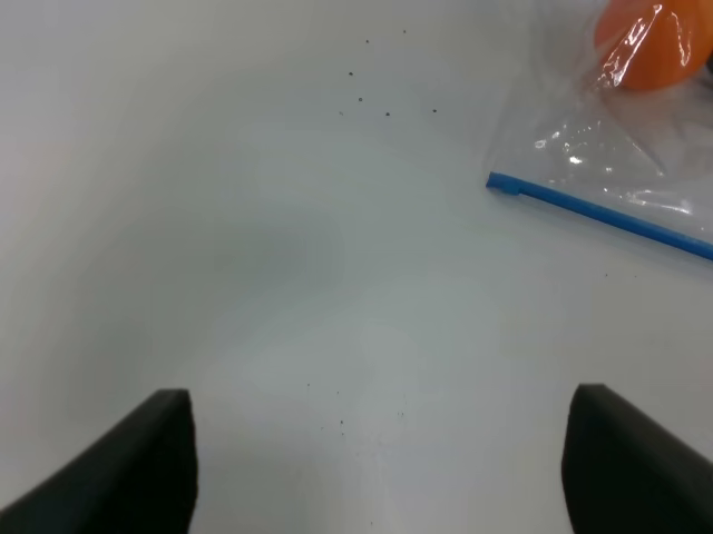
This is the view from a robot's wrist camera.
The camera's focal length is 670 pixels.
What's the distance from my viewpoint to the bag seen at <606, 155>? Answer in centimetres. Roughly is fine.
47 cm

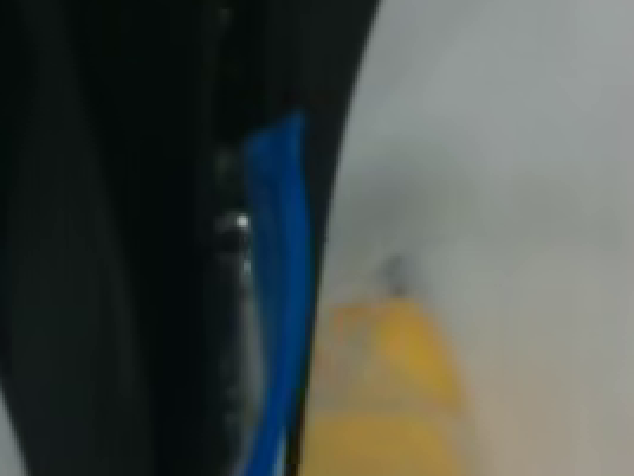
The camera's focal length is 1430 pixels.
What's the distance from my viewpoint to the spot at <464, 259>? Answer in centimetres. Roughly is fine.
40 cm

